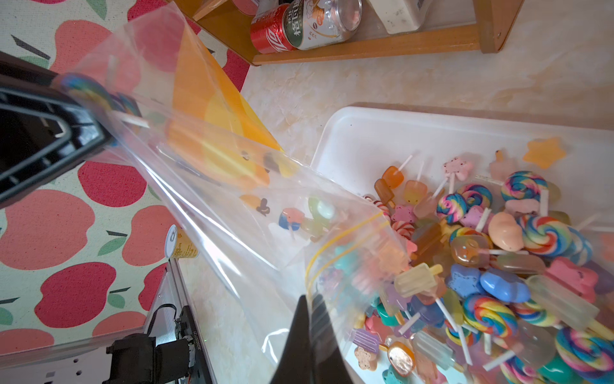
hey which is further back, point (328, 114) or point (363, 319)
point (328, 114)

Next: depth of point (110, 252) minus depth of point (224, 367). (in inches)
approximately 7.7 inches

Next, the distance between point (211, 12) and point (224, 367). (in inches)
approximately 24.5 inches

Between point (211, 12) and point (441, 346), what's closest to the camera?
point (441, 346)

